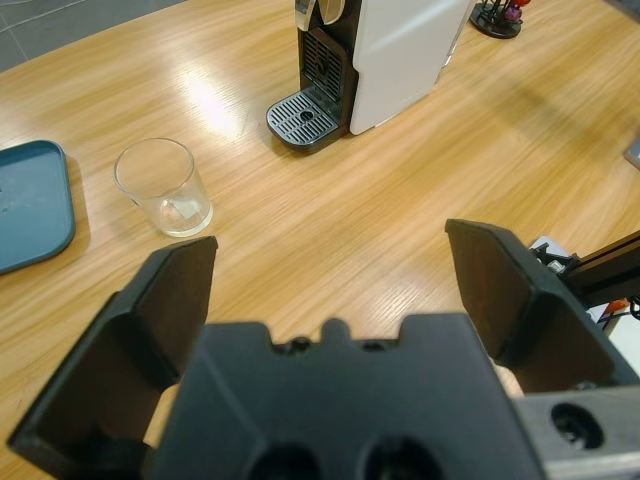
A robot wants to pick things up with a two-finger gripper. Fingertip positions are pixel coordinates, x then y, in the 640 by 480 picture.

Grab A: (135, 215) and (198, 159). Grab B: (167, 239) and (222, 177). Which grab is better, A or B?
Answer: A

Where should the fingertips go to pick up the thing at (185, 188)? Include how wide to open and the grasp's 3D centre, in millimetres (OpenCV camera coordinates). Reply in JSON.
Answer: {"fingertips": [[121, 202], [204, 163]], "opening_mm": 90, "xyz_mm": [-169, -80, 309]}

